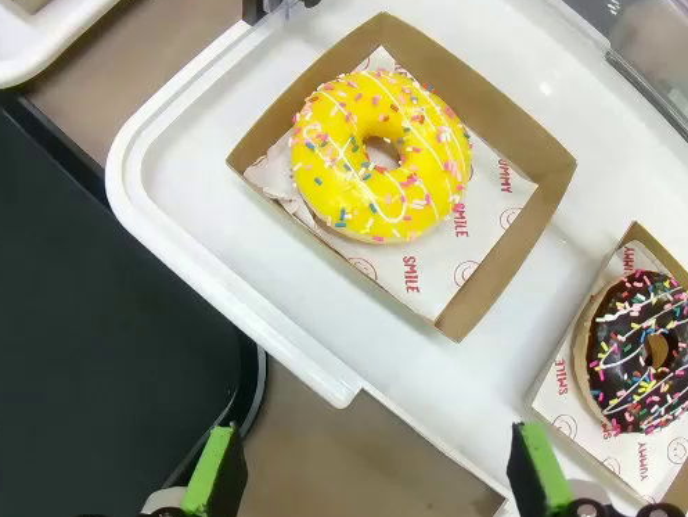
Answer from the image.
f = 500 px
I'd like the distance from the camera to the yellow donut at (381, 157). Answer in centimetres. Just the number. 25.9
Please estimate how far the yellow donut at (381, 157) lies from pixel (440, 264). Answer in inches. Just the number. 2.5
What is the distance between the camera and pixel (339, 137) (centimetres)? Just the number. 23.2
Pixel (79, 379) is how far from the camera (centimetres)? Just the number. 23.4
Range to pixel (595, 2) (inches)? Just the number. 10.9
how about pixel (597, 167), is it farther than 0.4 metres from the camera No.
